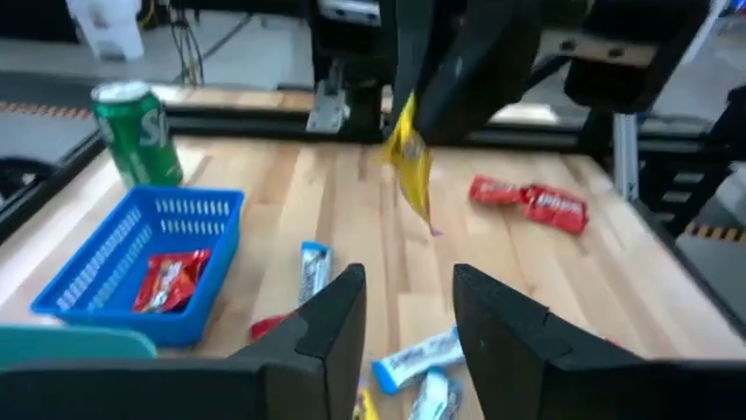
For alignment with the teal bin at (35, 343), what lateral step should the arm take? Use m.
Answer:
0.222 m left
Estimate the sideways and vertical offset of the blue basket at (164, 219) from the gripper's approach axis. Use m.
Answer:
0.232 m left / 0.084 m down
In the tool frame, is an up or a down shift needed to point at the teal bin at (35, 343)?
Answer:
Down
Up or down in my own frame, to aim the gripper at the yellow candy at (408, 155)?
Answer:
Up
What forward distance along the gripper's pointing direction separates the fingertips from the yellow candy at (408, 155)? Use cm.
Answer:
4.1 cm
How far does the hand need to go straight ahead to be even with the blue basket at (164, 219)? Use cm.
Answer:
26.8 cm
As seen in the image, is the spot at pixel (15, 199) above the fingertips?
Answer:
Yes
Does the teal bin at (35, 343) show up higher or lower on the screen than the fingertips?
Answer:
Lower
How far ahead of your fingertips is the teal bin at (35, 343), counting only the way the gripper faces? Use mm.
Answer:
93 mm
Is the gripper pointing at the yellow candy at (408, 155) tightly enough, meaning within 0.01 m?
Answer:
No
